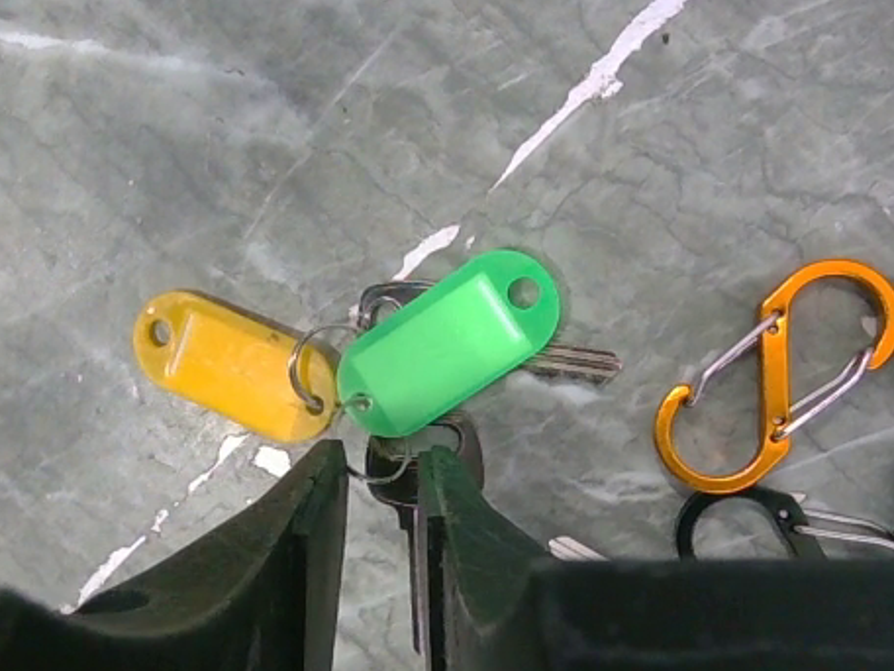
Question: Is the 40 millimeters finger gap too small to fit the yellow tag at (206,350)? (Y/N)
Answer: N.

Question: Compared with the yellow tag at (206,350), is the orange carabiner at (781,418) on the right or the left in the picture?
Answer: Right.

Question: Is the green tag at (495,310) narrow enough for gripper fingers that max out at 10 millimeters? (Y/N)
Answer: N.

